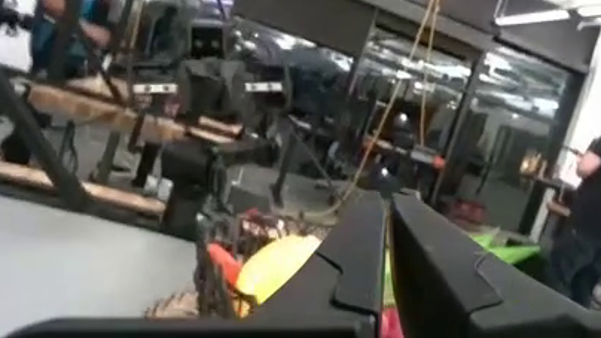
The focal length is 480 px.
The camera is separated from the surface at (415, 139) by 15.2 feet.
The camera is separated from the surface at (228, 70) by 1.9 feet.
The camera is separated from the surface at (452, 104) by 15.5 feet.
